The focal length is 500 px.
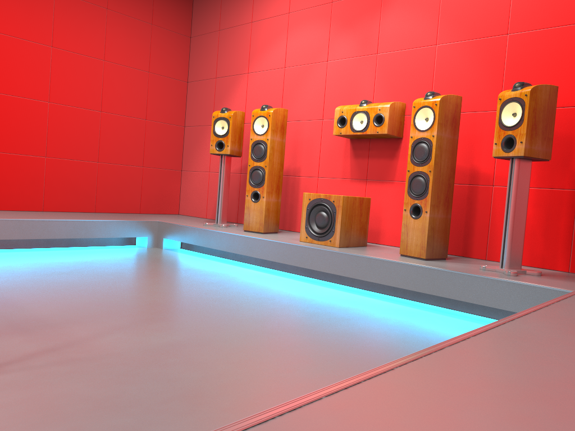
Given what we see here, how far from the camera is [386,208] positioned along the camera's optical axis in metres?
3.87

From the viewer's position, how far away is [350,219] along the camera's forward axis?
11.4 feet

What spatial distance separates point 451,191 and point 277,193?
58.8 inches

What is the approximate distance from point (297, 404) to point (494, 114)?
301cm

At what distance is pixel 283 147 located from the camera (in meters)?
4.16

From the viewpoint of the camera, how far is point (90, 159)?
487cm

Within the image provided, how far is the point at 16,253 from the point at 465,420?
3.63m

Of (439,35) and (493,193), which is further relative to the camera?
(439,35)

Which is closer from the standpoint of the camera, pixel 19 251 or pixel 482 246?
pixel 482 246

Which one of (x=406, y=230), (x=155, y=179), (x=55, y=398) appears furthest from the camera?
(x=155, y=179)

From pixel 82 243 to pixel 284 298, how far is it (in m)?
2.26

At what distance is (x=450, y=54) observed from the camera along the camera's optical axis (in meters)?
3.54

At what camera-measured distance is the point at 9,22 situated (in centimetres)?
424

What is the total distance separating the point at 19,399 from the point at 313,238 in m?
2.43

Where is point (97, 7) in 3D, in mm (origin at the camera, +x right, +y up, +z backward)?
(-1828, 2006, -4788)

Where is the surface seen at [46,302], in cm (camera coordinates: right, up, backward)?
(-113, -41, -235)

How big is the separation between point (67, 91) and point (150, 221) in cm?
147

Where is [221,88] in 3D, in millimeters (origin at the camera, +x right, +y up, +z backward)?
(-692, 1335, -5226)

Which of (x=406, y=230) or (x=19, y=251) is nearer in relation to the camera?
(x=406, y=230)

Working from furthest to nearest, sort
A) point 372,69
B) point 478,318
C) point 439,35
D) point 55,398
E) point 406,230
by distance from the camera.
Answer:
1. point 372,69
2. point 439,35
3. point 406,230
4. point 478,318
5. point 55,398

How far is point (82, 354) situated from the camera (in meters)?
1.69

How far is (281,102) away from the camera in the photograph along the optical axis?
4.64 metres

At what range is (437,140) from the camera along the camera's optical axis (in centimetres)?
303
